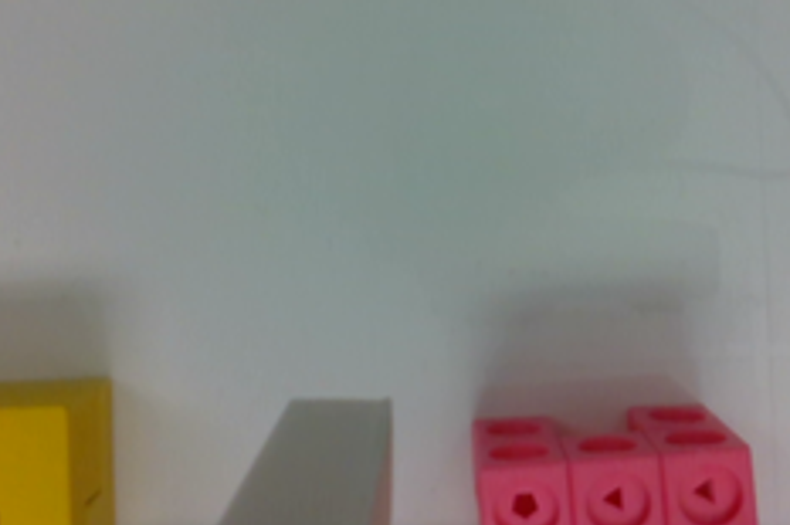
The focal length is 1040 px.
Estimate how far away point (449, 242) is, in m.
0.26
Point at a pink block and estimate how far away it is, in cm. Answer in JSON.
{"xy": [615, 479], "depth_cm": 22.4}
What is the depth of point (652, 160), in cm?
25.9
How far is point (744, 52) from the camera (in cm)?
25.9
